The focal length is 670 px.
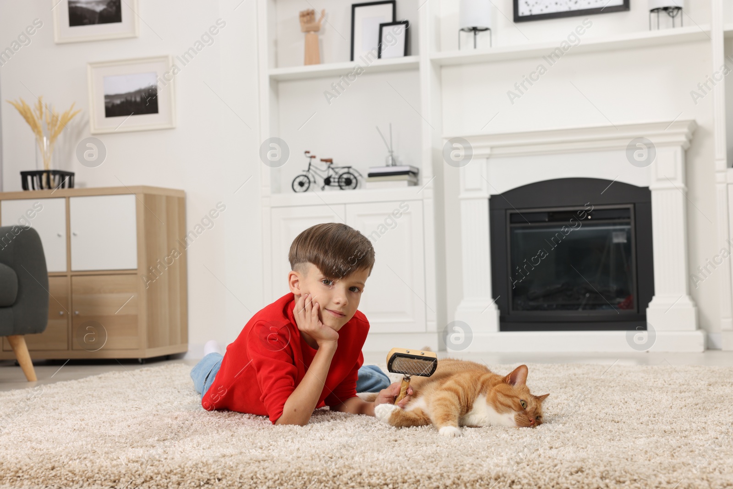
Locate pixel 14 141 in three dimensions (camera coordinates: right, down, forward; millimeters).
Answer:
(-2203, -646, 4207)

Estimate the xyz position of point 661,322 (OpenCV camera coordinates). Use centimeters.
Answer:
(146, 38, 331)

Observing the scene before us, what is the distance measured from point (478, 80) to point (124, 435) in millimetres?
3011

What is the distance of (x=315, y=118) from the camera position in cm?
397

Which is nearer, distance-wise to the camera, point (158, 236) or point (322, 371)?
point (322, 371)

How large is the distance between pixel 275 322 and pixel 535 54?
2756mm

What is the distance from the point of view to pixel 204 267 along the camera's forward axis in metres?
3.88

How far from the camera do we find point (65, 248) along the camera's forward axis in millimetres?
3422

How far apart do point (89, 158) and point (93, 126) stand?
7.6 inches

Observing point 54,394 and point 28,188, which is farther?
point 28,188

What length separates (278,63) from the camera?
406 centimetres

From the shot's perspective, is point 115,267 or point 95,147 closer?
point 115,267

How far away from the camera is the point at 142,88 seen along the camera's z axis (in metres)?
4.02

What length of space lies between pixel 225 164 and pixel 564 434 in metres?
2.88

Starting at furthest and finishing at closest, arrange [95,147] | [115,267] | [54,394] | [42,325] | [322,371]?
[95,147] > [115,267] > [42,325] > [54,394] > [322,371]

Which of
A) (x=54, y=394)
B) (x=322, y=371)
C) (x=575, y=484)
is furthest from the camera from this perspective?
(x=54, y=394)

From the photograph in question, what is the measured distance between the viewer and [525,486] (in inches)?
38.4

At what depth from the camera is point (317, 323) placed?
1352 mm

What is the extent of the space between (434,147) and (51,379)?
220 centimetres

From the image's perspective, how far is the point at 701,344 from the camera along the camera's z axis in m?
3.23

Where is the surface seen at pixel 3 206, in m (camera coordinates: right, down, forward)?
(-1.90, -0.20, 3.51)

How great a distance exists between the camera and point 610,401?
1.70m

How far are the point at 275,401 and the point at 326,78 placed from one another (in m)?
2.88
